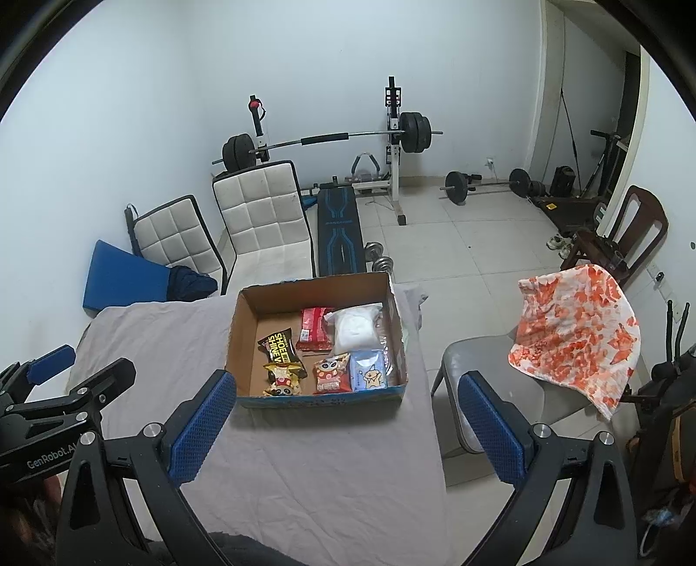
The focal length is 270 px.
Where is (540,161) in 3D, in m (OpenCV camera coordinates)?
(2.008, -1.372, 1.958)

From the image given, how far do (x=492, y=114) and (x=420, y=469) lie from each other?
8.486 feet

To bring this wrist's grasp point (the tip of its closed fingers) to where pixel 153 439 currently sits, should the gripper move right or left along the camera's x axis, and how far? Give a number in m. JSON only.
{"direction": "left", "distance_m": 0.064}

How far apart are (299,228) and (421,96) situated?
5.089 feet

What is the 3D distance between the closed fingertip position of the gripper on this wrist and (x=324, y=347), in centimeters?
45.8

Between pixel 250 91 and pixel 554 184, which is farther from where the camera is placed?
pixel 554 184

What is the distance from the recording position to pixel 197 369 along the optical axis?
1.878 feet

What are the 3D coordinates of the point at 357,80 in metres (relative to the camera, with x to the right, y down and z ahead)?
(0.092, -1.603, 1.529)

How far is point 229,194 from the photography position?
42.40 inches

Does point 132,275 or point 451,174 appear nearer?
point 132,275

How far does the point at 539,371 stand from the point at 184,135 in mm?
2314

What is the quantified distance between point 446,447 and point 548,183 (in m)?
2.886

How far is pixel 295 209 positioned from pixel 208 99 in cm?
143.5

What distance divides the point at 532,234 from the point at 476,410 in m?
2.341

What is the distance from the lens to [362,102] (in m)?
1.678

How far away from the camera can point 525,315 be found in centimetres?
78.5

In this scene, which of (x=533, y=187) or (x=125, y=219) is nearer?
(x=125, y=219)

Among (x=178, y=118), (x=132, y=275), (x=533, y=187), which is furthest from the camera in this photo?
(x=533, y=187)

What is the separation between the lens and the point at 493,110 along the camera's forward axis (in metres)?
1.672

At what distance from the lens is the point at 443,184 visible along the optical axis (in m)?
2.286

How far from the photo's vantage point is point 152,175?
1104mm

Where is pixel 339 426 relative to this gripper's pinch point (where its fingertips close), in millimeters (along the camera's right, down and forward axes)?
(-13, 219, 347)

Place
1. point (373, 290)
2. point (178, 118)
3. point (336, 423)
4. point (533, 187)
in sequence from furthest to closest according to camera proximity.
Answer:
point (533, 187) > point (178, 118) > point (373, 290) > point (336, 423)

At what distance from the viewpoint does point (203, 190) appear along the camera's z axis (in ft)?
5.647

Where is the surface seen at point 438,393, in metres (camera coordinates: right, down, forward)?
(0.418, 0.440, 1.095)

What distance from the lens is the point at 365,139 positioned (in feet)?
6.229

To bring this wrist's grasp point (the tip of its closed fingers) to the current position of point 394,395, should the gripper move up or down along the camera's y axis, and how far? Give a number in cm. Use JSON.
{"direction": "down", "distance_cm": 15.0}
